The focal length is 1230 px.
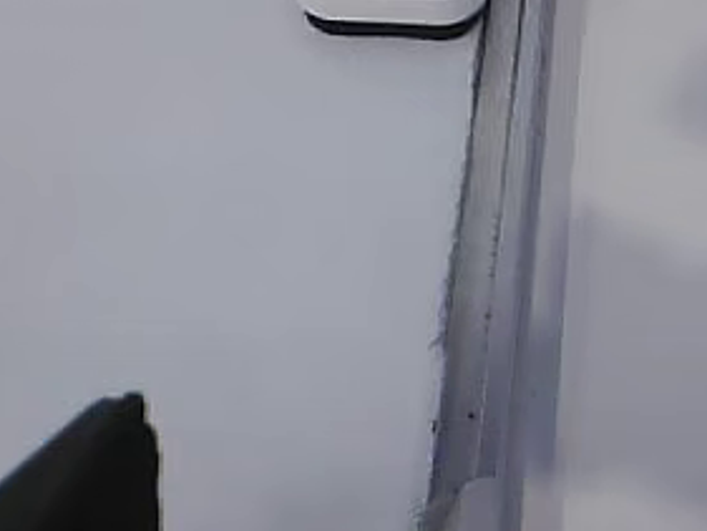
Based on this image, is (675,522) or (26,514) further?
(675,522)

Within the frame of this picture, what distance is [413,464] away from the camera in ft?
1.018

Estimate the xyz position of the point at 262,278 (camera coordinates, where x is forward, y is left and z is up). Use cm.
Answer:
(34.2, 2.5, -0.3)

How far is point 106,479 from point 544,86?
0.946 feet

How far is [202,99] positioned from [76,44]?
4.6 centimetres

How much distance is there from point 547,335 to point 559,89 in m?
0.083

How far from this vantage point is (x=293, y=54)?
378 mm

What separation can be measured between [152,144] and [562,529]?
0.529ft

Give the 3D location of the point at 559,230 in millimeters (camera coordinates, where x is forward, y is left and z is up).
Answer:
(352, -59, 10)

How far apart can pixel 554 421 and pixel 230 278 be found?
0.097 metres

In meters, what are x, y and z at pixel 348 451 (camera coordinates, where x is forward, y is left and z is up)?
(0.314, 0.001, -0.047)

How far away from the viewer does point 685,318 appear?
33.5 centimetres

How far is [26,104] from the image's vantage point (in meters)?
0.380

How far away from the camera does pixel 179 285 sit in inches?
13.57

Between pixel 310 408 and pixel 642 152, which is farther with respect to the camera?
pixel 642 152

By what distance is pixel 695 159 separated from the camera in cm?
35.7

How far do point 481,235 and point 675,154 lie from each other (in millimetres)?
68

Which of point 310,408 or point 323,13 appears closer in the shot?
point 310,408

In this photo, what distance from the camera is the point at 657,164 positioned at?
358mm

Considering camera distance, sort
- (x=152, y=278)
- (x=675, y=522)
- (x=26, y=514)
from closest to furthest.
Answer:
(x=26, y=514) < (x=675, y=522) < (x=152, y=278)

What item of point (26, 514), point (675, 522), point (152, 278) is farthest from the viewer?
point (152, 278)

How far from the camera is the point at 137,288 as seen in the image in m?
0.346

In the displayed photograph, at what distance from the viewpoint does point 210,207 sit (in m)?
0.355
